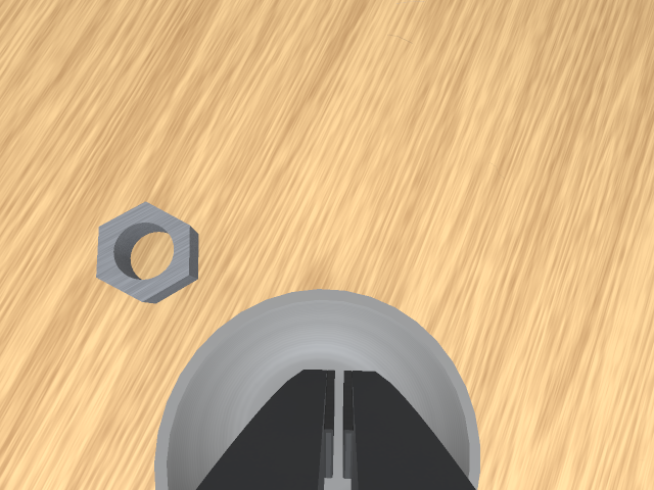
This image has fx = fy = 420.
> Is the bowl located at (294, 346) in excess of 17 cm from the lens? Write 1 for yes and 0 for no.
0
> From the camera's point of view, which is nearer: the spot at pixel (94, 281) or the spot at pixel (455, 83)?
the spot at pixel (94, 281)
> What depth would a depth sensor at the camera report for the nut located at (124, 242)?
roughly 12.8 cm
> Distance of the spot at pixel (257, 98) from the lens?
roughly 14.9 cm
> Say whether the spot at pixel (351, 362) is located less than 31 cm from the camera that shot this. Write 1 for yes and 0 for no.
1
